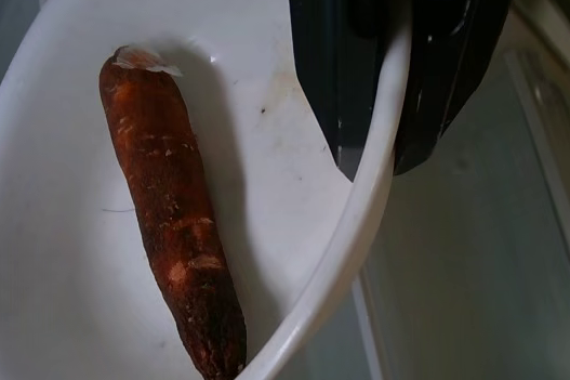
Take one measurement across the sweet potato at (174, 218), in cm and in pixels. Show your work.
True span ≈ 2.2 cm
Opposite edges: (139, 229), (212, 207)
Span in pixels = sqrt((212 - 139)^2 + (229 - 207)^2) = 76 px
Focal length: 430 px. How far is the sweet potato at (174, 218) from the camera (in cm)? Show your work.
Depth = focal length * true span / span in pixels = 430 * 2.2 / 76 = 12.4 cm
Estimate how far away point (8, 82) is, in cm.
17.2
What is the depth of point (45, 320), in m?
0.16
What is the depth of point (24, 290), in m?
0.16
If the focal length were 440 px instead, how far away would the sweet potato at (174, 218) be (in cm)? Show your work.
Depth = focal length * true span / span in pixels = 440 * 2.2 / 76 = 12.7 cm
